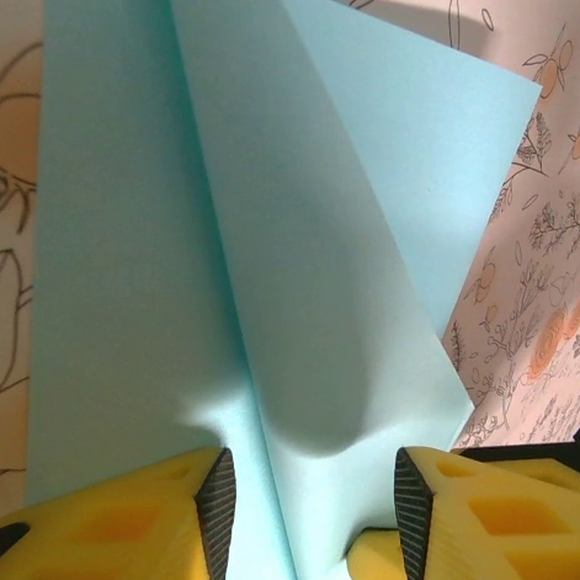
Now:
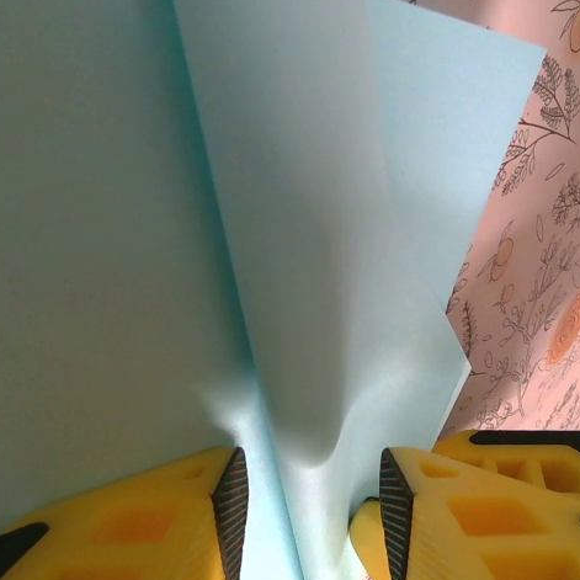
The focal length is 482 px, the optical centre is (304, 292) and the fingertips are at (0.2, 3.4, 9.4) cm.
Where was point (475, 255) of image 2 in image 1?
[468, 281]
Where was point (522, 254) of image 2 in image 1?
[503, 277]
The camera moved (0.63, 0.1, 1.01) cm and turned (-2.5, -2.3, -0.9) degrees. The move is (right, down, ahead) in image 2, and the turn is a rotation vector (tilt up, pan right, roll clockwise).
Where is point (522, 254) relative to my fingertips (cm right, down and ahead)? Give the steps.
In image 1: (503, 277)
Lens distortion: small
Without the rotation = (503, 277) rotated by (2.5, 2.3, 0.9) degrees = (527, 259)
Disparity in x = 527 - 522 = 5 px, too small to triangulate
Estimated depth: about 15.3 cm
Right of the camera = (x - centre x) * depth / focal length = (522 - 304) * 15.3 / 482 = 6.9 cm
Down from the camera = (y - centre y) * depth / focal length = (254 - 292) * 15.3 / 482 = -1.2 cm
From the fingertips = (right, down, depth) - fingertips = (6.9, -1.2, 15.3) - (0.2, 3.4, 9.4) = (6.7, -4.6, 5.9) cm
Between the fingers? no
